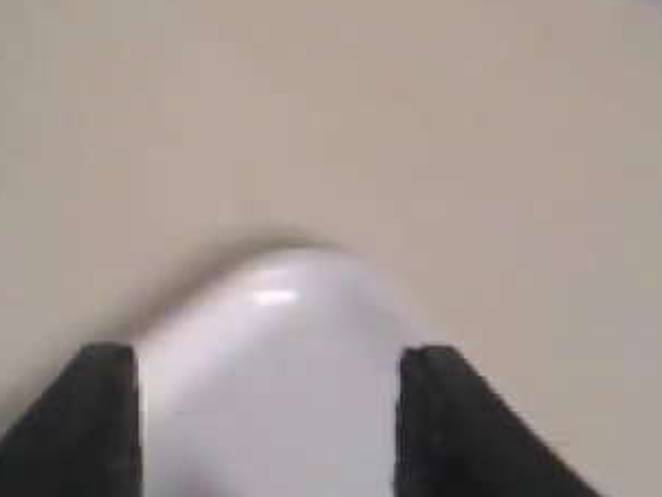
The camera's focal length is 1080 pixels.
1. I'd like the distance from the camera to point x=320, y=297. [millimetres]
I'd estimate 336 millimetres.
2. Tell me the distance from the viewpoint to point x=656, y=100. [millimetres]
Close to 391 millimetres.
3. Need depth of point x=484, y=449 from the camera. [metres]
Somewhere near 0.096 metres.
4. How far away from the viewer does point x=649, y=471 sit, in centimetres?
Around 31.7 centimetres.
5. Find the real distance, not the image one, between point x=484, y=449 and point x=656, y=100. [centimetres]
Straight line: 32.0 centimetres.
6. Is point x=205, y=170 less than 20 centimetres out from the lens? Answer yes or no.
No
